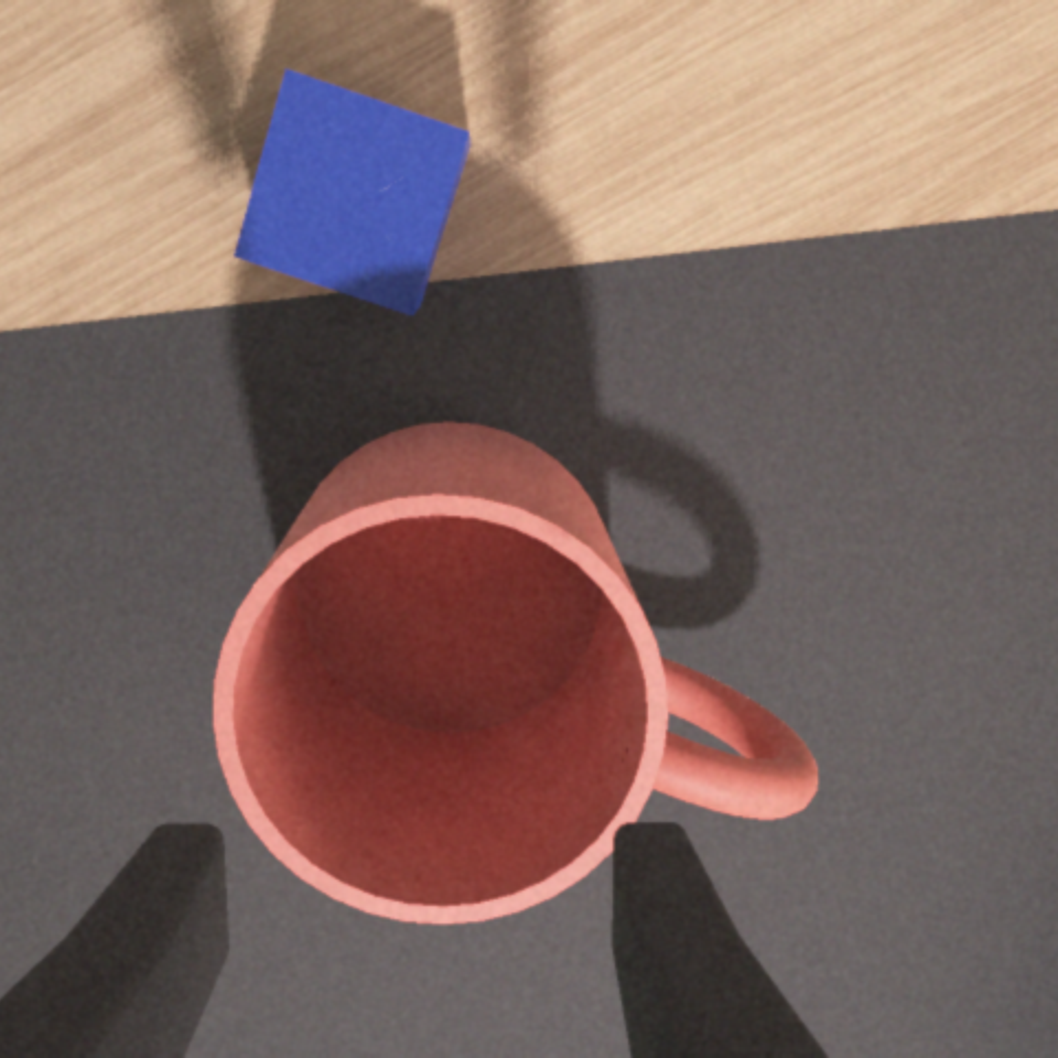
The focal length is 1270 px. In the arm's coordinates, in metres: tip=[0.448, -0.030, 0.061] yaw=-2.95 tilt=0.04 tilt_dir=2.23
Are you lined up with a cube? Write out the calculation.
Cube: pixel (351, 192)
Spot straight below the gripper: (445, 593)
Offset right in the image ≈ -0.015 m
Offset up in the image ≈ 0.081 m
Image right, in the arm's axes = (cos(yaw), sin(yaw)) = (cos(-2.95), sin(-2.95)) = (-0.982, -0.190)
Image up, in the arm's axes = (-sin(yaw), cos(yaw)) = (0.190, -0.982)
Move = offset right · image right + offset up · image up = -0.015 · (-0.982, -0.190) + 0.081 · (0.190, -0.982) = (0.030, -0.077) m
Goal = tip + move = (0.448, -0.030) + (0.030, -0.077) = (0.478, -0.107) m
Distance to move = √(0.030² + (-0.077)²) = 0.083 m
Lined up (within 0.02 m)? 0.083 ≥ 0.02, so no
